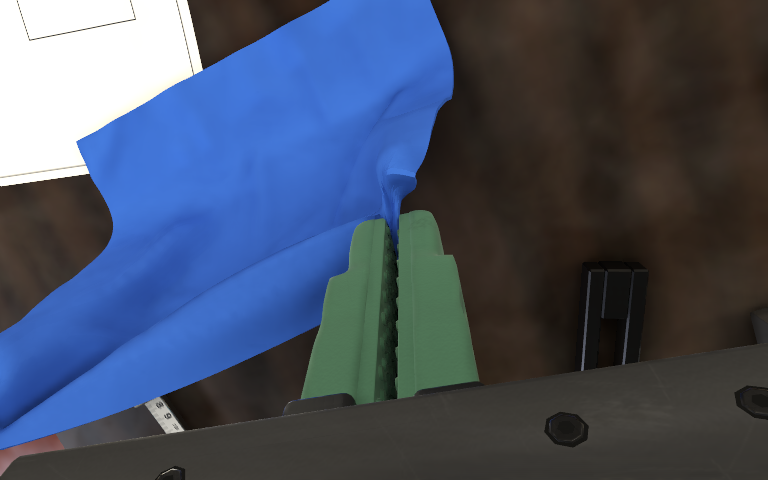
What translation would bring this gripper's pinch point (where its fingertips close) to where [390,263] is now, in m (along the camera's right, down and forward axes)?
(-0.003, 0.006, -0.017)

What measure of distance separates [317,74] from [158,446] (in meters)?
0.240

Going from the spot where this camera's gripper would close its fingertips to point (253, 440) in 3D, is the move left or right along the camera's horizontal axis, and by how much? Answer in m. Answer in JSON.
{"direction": "left", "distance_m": 0.023}

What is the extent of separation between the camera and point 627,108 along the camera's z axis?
26.3 centimetres

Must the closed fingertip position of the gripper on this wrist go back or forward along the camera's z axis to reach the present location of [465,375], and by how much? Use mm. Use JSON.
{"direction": "back", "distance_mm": 69}

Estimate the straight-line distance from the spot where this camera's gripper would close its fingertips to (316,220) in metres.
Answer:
0.089

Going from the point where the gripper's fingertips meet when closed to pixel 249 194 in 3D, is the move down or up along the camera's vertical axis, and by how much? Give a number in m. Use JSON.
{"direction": "up", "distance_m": 0.027}

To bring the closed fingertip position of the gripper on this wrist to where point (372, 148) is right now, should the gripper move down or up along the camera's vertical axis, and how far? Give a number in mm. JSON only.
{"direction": "up", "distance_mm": 35}

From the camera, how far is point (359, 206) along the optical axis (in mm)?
189

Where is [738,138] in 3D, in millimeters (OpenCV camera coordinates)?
(190, -54, 260)

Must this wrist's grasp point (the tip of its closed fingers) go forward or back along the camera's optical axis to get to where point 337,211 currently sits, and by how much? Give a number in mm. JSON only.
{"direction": "forward", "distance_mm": 55}

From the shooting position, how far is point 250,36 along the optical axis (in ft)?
0.909

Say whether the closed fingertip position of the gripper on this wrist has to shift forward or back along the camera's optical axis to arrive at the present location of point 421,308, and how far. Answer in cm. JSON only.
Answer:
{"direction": "back", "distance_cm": 5.0}

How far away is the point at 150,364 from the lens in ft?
0.571

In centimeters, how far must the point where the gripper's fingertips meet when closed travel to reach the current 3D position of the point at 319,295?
3.5

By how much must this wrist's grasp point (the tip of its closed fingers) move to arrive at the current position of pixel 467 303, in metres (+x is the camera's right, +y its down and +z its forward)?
(0.048, 0.039, 0.152)

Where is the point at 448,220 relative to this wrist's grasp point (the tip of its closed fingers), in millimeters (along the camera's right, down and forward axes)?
(34, -13, 139)

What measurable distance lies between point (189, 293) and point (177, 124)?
0.114m

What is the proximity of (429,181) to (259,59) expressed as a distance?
0.121 meters

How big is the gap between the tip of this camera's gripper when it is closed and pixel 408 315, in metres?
0.052
